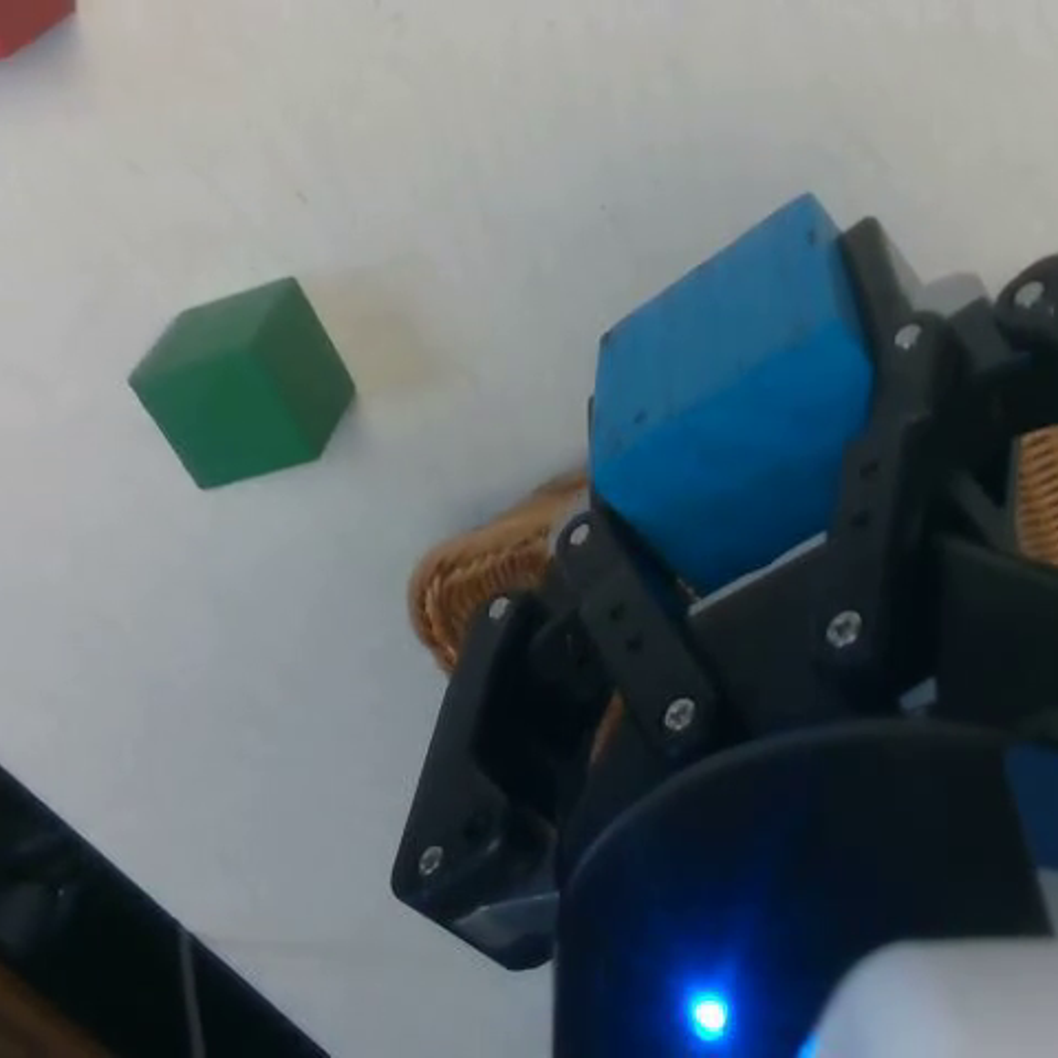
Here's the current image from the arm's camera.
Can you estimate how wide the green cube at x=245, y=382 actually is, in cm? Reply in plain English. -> In reality, the green cube at x=245, y=382 is 6.9 centimetres wide.
